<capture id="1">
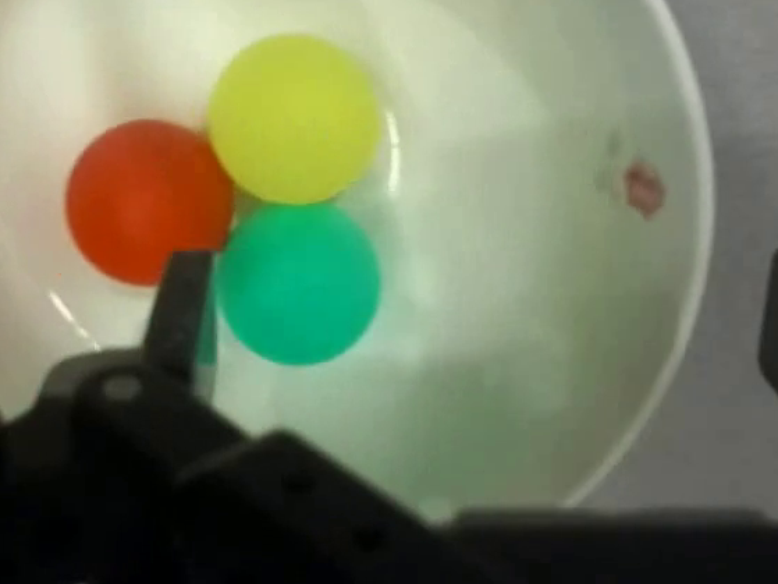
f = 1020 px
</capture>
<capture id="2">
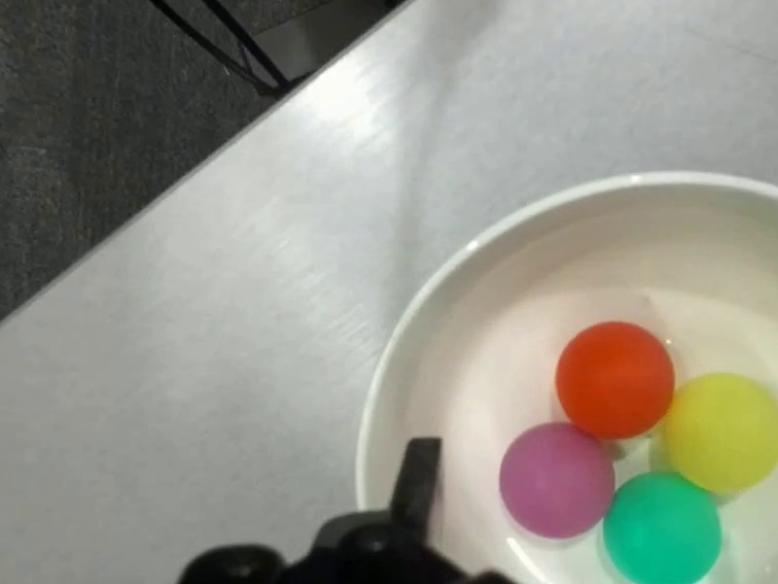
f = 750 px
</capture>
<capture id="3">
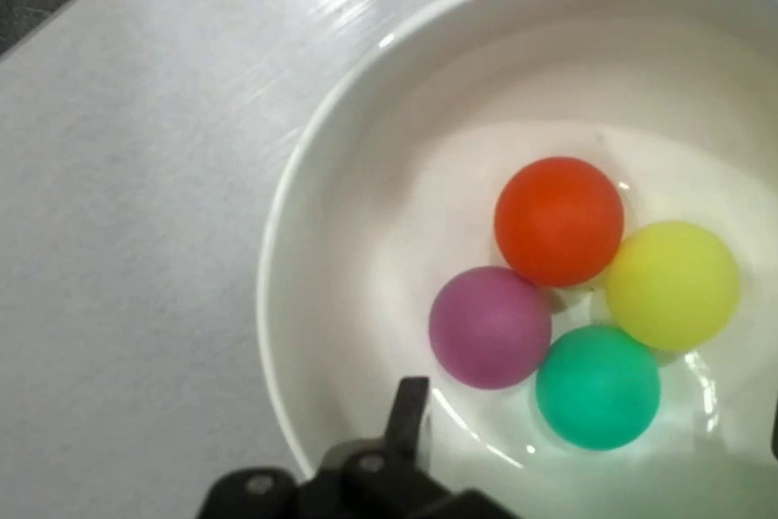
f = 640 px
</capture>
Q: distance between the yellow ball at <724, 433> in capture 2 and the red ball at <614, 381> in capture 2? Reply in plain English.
It's about 3.8 centimetres.

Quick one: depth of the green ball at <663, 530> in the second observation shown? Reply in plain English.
23.7 centimetres or so.

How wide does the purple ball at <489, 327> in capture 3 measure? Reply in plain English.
3.8 centimetres

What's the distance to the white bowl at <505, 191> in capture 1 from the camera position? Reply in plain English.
It's 25.1 centimetres away.

